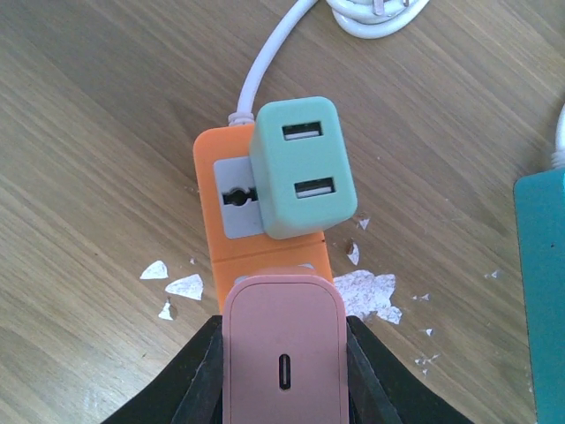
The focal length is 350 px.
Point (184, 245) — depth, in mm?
Somewhere near 170mm.

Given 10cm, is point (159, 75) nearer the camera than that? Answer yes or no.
no

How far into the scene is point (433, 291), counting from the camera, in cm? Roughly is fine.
I'd estimate 18cm.

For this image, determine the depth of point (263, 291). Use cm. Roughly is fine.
Depth: 8cm.

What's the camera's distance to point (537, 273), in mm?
Approximately 183mm.

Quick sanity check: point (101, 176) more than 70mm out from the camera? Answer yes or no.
yes

